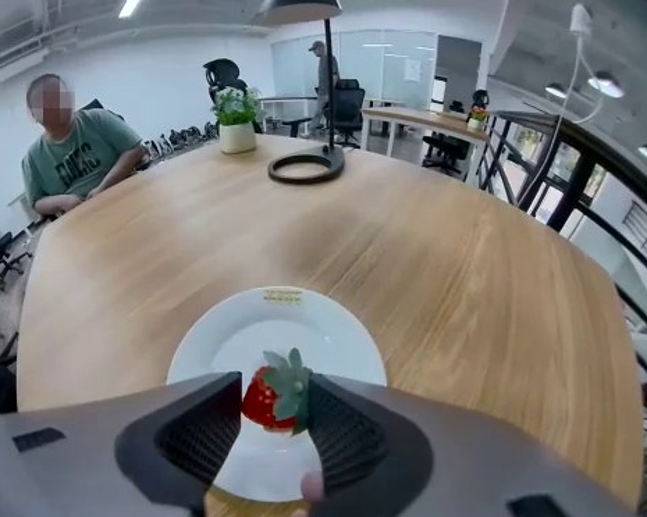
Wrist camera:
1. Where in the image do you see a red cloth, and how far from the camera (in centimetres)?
I can't spot any red cloth.
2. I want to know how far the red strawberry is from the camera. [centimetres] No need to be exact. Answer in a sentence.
The estimated depth of the red strawberry from the camera is 10cm.
